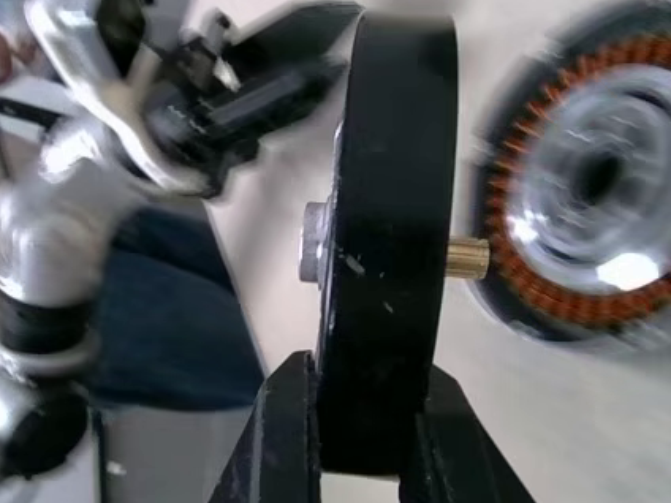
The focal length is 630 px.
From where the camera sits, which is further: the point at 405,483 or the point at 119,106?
the point at 119,106

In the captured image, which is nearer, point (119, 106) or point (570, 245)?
point (570, 245)

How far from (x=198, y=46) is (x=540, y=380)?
19.9 centimetres

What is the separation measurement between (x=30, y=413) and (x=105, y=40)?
0.772 ft

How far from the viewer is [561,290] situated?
0.180m

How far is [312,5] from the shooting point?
28.1cm

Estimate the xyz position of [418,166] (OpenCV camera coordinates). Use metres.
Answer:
(0.010, -0.010, 0.078)

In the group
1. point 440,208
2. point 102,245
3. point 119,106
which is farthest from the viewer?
point 102,245

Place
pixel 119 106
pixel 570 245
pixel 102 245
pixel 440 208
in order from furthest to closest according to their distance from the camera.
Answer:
pixel 102 245
pixel 119 106
pixel 570 245
pixel 440 208

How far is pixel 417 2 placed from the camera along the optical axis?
0.326 m

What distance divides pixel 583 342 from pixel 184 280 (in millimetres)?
742

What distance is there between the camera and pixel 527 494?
7.1 cm

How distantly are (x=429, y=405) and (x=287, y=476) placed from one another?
0.022 m

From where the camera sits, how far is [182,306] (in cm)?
84.2

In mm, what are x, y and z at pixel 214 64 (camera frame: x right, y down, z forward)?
(-54, -84, 280)

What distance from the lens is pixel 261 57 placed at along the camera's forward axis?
28.9cm

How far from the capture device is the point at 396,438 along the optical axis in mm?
81

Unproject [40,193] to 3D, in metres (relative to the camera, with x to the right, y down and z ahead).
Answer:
(-0.157, -0.031, 0.325)

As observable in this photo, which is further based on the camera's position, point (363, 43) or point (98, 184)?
point (98, 184)

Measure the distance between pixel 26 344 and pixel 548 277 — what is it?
0.304 meters

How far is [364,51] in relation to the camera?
0.280 feet

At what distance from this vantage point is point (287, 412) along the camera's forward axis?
0.079 m

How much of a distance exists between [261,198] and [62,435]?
0.666ft
